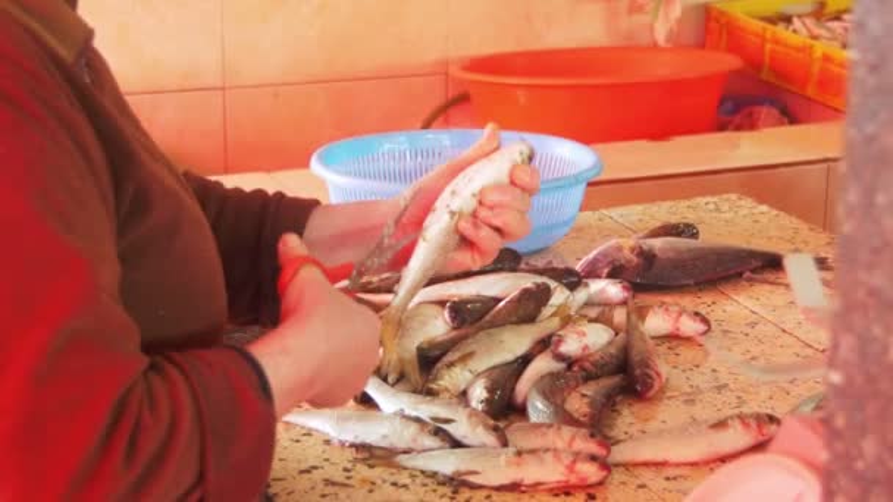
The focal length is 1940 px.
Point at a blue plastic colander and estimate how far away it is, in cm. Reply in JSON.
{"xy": [445, 144], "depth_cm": 268.2}
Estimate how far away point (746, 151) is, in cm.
305.5
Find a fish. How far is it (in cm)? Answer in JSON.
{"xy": [676, 260], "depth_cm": 230.7}
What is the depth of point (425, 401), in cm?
195.2
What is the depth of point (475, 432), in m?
1.903
